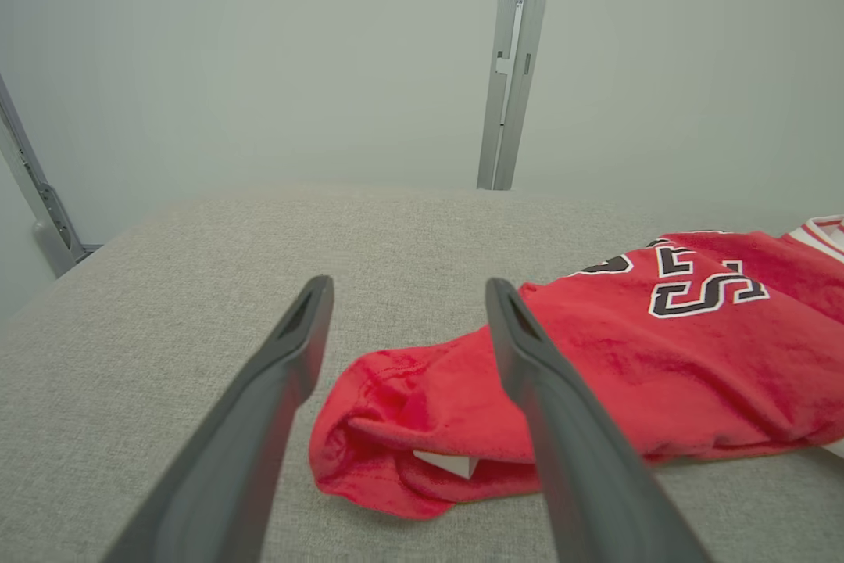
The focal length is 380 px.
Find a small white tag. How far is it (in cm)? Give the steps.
Pixel: (447, 463)
Opposite edges: (414, 451), (473, 470)
Span in pixels = √((473 - 414)² + (470 - 451)²) = 62 px
Actual span ≈ 2.8 cm
Distance from the camera = focal length × actual span / span in pixels = 380 × 2.8 / 62 = 17.2 cm
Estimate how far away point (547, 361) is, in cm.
7.7
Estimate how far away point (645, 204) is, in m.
0.440
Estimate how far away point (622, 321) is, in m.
0.216
